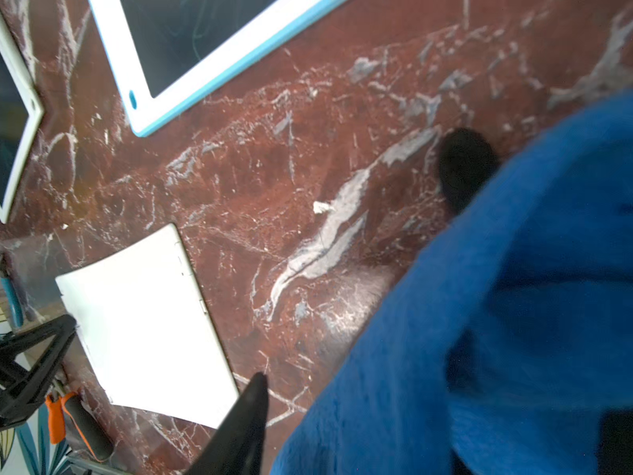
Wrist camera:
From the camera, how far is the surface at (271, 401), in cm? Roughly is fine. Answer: roughly 18 cm
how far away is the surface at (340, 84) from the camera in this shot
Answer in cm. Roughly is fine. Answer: roughly 10 cm
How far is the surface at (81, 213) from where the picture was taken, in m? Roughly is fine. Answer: roughly 0.25 m
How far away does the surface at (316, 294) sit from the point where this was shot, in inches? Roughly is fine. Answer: roughly 5 in
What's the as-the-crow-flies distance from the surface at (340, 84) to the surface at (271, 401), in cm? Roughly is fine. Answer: roughly 18 cm
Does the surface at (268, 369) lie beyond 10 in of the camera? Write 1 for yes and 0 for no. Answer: 0
